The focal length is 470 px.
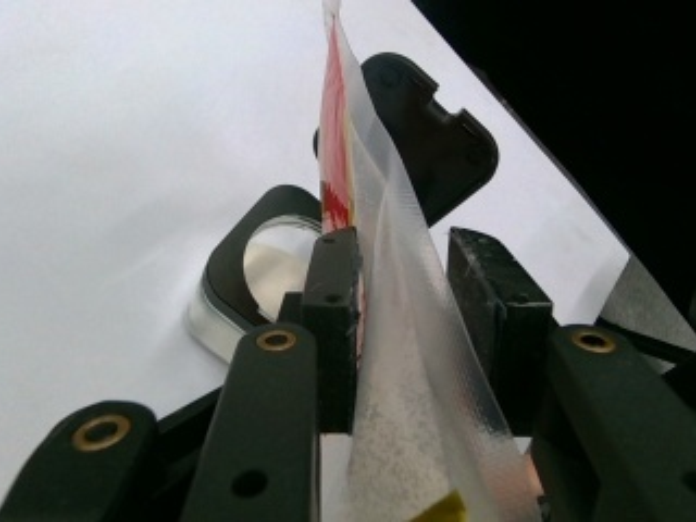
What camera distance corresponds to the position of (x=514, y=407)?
0.084m

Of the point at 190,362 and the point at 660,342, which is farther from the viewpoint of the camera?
the point at 660,342

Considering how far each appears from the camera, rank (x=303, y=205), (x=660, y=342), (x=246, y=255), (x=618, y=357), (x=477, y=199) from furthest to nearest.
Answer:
1. (x=660, y=342)
2. (x=477, y=199)
3. (x=246, y=255)
4. (x=303, y=205)
5. (x=618, y=357)

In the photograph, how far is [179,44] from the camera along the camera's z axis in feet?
1.092

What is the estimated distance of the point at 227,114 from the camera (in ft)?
1.086

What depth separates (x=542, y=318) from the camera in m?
0.080

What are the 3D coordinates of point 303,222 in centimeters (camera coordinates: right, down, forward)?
(-2.2, -1.9, 23.4)

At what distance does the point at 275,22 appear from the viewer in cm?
37.6

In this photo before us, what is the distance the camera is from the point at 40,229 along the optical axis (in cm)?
25.7

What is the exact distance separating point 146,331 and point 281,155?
151 millimetres

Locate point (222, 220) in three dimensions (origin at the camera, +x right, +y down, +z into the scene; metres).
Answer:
(-0.080, -0.026, 0.303)

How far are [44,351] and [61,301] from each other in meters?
0.027

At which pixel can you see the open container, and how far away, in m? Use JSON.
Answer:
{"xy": [259, 272], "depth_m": 0.302}

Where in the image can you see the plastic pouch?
(390,325)

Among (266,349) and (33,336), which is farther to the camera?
(33,336)

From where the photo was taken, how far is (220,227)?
0.301 meters

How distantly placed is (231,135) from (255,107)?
32 millimetres

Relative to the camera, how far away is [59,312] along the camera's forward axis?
24.8 cm

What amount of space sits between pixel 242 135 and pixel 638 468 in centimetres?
31.8
